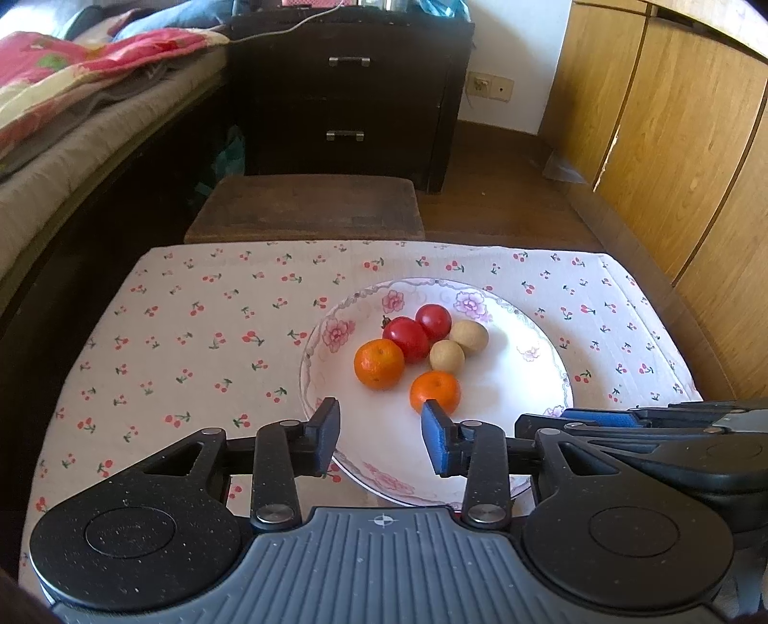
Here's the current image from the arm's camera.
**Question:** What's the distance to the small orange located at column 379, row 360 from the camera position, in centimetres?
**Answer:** 23.3 centimetres.

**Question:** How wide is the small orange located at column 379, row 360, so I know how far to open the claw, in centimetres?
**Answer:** 3.4 centimetres.

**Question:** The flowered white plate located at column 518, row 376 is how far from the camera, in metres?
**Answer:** 0.259 metres.

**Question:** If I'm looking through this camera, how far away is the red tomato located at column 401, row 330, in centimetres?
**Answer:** 25.7 centimetres.

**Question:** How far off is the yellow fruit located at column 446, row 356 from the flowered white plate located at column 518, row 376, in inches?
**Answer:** 2.5 inches.

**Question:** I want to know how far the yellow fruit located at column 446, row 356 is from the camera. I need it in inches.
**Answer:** 9.7 inches.

